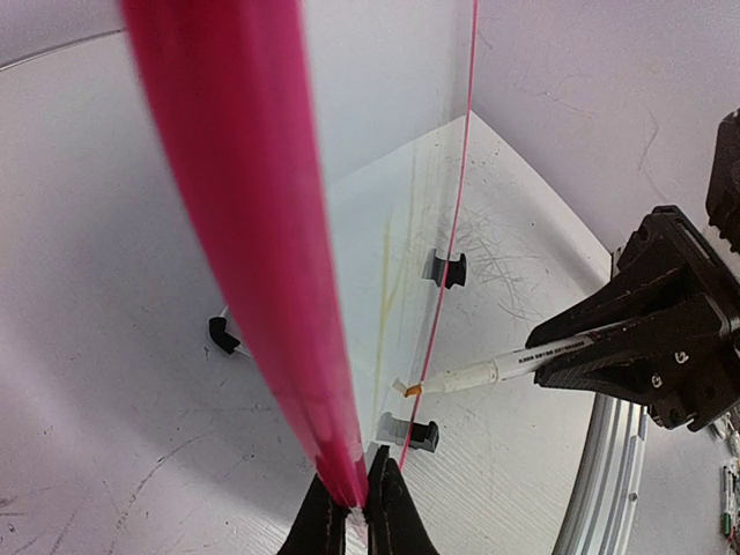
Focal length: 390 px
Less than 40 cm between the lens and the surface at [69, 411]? yes
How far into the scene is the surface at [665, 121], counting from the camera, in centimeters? 47.7
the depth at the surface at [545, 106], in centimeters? 58.7
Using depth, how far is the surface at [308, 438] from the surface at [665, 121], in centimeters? 71.0
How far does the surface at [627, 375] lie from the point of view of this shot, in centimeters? 14.9
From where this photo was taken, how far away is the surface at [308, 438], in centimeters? 5.9
